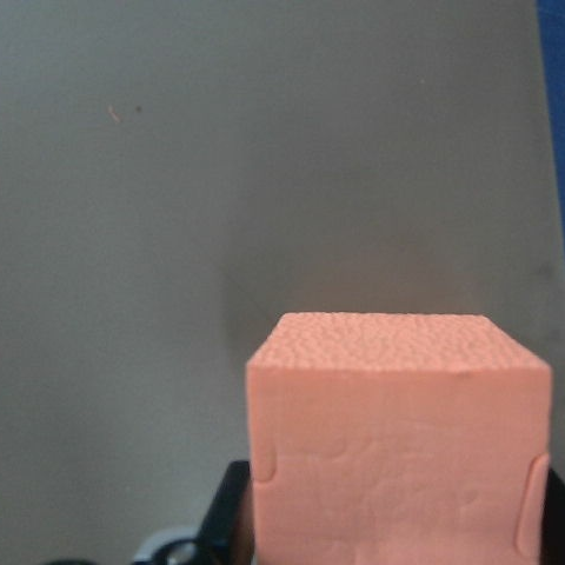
distance gripper fingertips→the block?
Options: 10.3 cm | 6.1 cm
=> 6.1 cm
